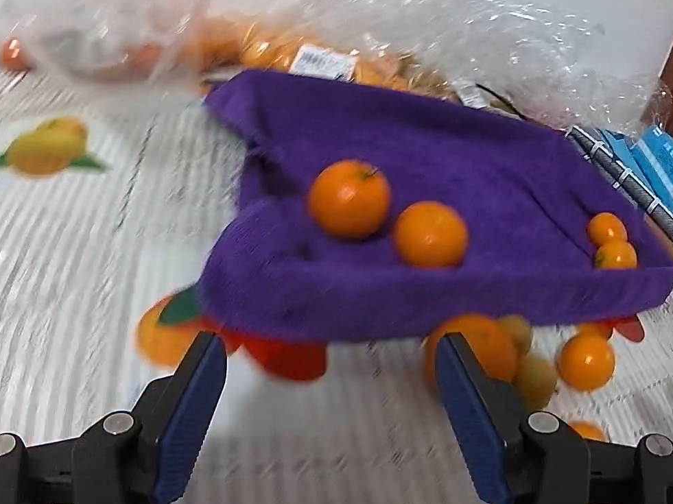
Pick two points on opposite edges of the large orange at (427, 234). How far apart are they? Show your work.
Real size ~ 4.1 cm
Edge pixels: (393, 234), (468, 234)
Size in the image = 468 - 393 = 75 px
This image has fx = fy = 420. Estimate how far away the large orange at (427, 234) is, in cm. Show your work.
Depth = focal length * real size / size in the image = 420 * 4.1 / 75 = 23.0 cm
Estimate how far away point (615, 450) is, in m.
0.07
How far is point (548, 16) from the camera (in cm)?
40.8
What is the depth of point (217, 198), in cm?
23.7
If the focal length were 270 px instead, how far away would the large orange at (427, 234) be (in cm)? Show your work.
Depth = focal length * real size / size in the image = 270 * 4.1 / 75 = 14.8 cm
